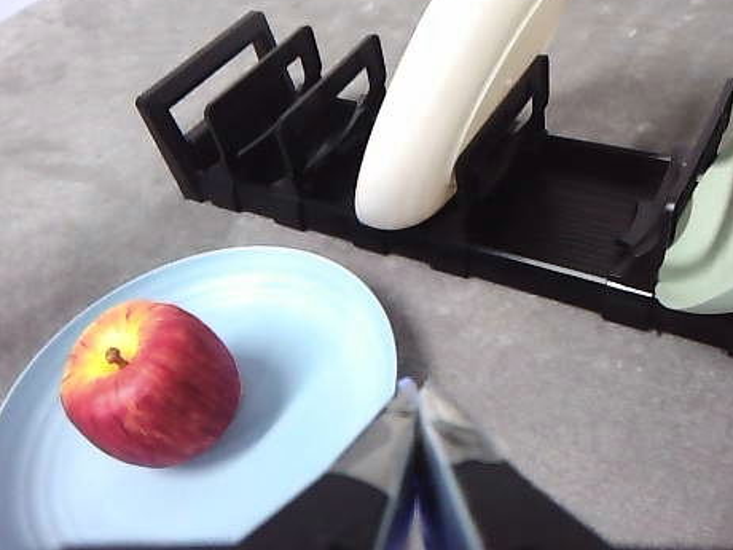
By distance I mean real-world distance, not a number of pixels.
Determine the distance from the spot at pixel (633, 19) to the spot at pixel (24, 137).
Best guess: 19.7 inches.
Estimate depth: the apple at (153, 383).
12.1 inches from the camera.
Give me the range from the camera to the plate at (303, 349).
14.9 inches from the camera.
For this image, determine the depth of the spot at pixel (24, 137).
Approximately 24.3 inches.
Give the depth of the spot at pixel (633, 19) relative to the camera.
The spot at pixel (633, 19) sits about 21.3 inches away.
